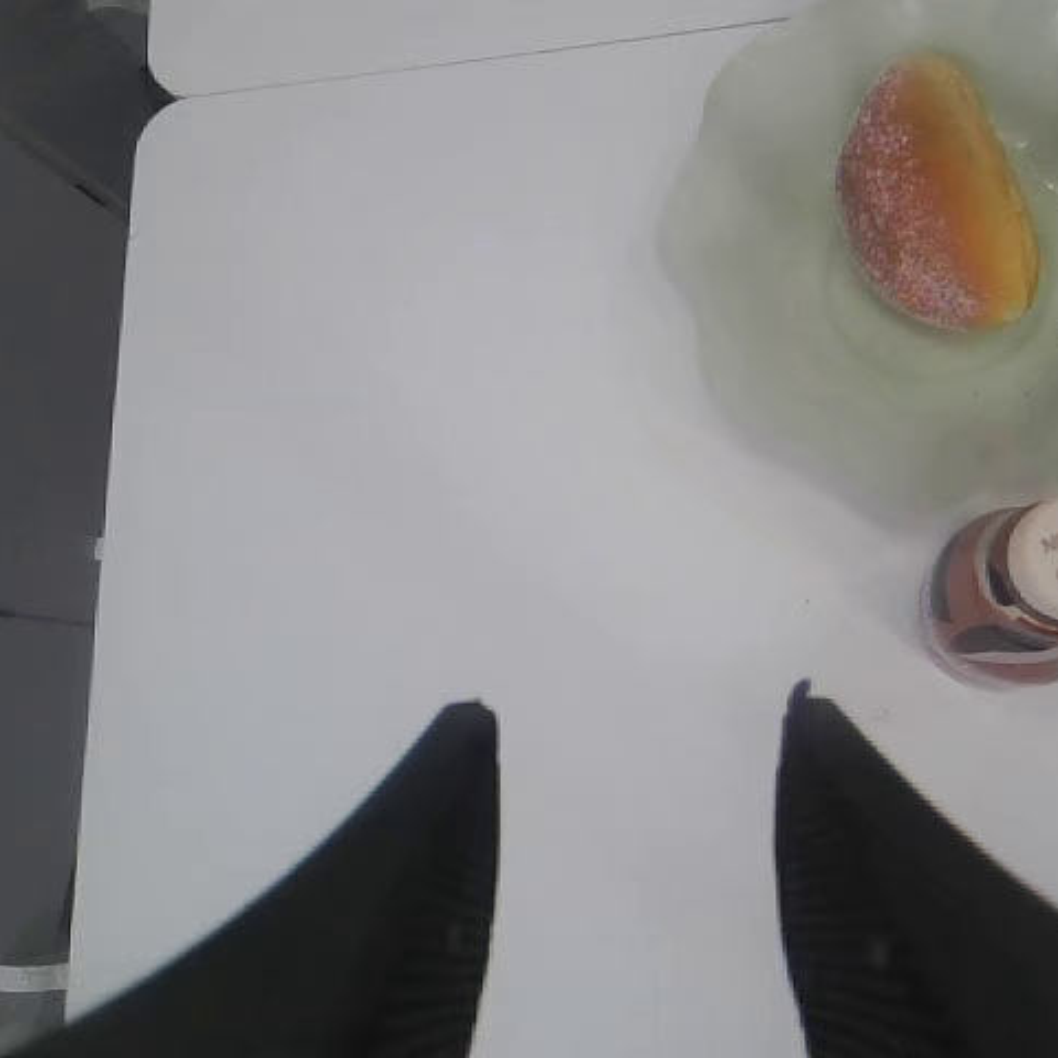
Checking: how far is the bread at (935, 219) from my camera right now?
About 40.1 cm.
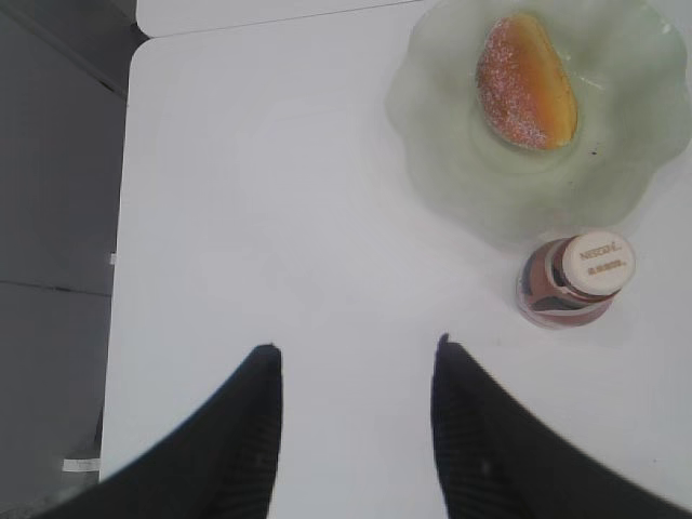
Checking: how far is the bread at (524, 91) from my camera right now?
About 39.5 cm.
